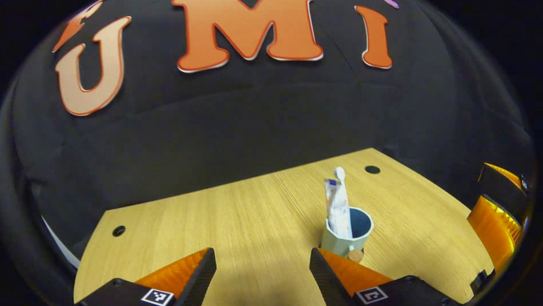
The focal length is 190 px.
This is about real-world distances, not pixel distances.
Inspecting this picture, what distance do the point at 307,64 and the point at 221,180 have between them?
1.266 ft

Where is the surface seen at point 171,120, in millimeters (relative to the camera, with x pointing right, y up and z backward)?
(-212, 84, -345)

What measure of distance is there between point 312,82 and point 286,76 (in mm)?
62

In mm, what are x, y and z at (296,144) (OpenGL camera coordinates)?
(62, 24, -460)

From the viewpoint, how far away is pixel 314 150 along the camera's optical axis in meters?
0.484

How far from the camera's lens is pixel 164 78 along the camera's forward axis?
0.299 meters

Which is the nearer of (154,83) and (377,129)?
(154,83)

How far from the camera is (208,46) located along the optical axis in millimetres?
296

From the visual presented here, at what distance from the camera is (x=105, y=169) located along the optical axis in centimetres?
33.0

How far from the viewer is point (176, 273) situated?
3.06 inches

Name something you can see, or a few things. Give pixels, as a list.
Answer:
- pale green cup (345, 242)
- wooden desktop (238, 222)
- white toothpaste tube (336, 207)
- pale blue toothbrush (339, 174)

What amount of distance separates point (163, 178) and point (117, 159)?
0.140 meters

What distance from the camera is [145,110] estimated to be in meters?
0.315

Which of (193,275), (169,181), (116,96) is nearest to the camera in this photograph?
(193,275)

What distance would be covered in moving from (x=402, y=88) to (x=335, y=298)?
673 mm

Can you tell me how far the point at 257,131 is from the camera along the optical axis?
0.414 meters

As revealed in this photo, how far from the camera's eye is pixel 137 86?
0.282 meters

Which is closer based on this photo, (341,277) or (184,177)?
(341,277)
